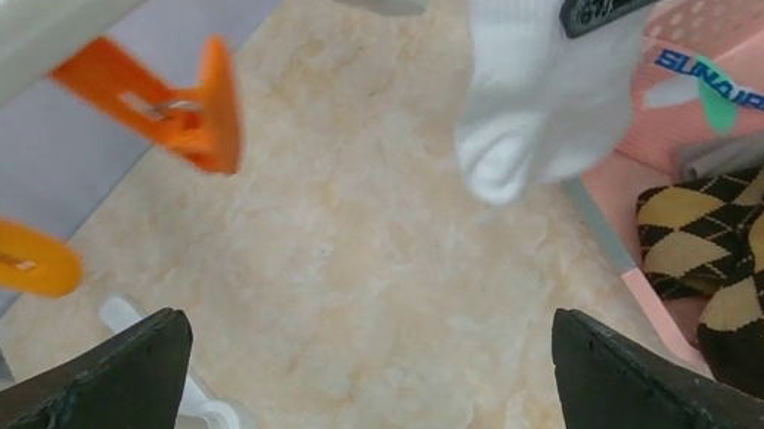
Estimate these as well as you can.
### Along the gripper's forward direction, how far do the fingertips have left to the clipped sock located at (546, 118)?
[A] 22 cm
[B] 12 cm
[C] 41 cm
B

### Which way should I jog the tool to line it up with the clipped sock located at (546, 118), left or right?
[A] left
[B] right
B

### Q: how far are the fingertips from the brown diamond-patterned knit sock located at (758, 238)?
[A] 16 cm
[B] 8 cm
[C] 32 cm
C

